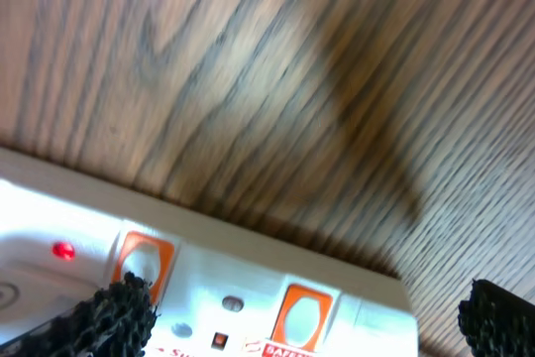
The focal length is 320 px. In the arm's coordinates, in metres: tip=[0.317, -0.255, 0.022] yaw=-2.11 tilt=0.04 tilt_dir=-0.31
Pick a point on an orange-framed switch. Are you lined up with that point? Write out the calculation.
Orange-framed switch: at (304, 298)
Going straight down, the gripper lands at: (314, 253)
Gap right in the picture ≈ -0.003 m
Gap up in the picture ≈ -0.010 m
Picture right, in the arm's axes = (cos(yaw), sin(yaw)) = (cos(-2.11), sin(-2.11)) = (-0.513, -0.858)
Picture up, in the arm's axes = (-sin(yaw), cos(yaw)) = (0.858, -0.513)
Move = gap right · picture right + gap up · picture up = -0.003 · (-0.513, -0.858) + (-0.010) · (0.858, -0.513) = (-0.007, 0.008) m
Target = tip + move = (0.317, -0.255) + (-0.007, 0.008) = (0.310, -0.247) m
Length of the move = √((-0.007)² + 0.008²) = 0.011 m
Lined up (within 0.02 m)? 0.011 < 0.02, so yes
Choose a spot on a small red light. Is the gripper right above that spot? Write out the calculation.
Small red light: at (62, 248)
Going straight down, the gripper lands at: (314, 253)
Gap right in the picture ≈ -0.078 m
Gap up in the picture ≈ 0.010 m
Picture right, in the arm's axes = (cos(yaw), sin(yaw)) = (cos(-2.11), sin(-2.11)) = (-0.513, -0.858)
Picture up, in the arm's axes = (-sin(yaw), cos(yaw)) = (0.858, -0.513)
Move = gap right · picture right + gap up · picture up = -0.078 · (-0.513, -0.858) + 0.010 · (0.858, -0.513) = (0.049, 0.062) m
Target = tip + move = (0.317, -0.255) + (0.049, 0.062) = (0.366, -0.193) m
Length of the move = √(0.049² + 0.062²) = 0.079 m
Lined up (within 0.02 m)? 0.079 ≥ 0.02, so no
